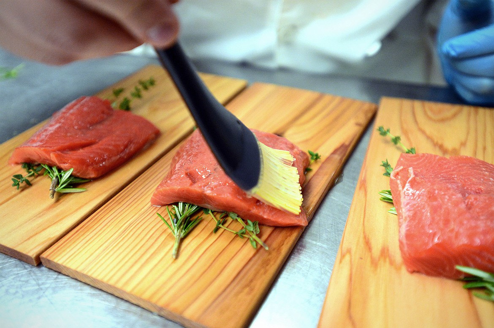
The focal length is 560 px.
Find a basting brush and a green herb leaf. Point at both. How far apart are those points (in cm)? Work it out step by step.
Basting brush: at (235, 141), depth ≈ 34.3 cm
Green herb leaf: at (181, 222), depth ≈ 37.1 cm
Gap across the image ≈ 6.5 cm
Depth gap = 37.1 − 34.3 = 2.8 cm
Total distance = √(gap across the image² + depth gap²) = √(6.5² + 2.8²) = 7.1 cm
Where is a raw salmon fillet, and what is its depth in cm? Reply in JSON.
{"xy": [219, 187], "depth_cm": 36.8}
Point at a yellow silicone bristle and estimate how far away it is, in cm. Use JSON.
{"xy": [278, 180], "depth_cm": 36.5}
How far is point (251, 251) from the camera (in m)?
0.356
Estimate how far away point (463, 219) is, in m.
0.333
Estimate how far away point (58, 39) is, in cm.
31.9
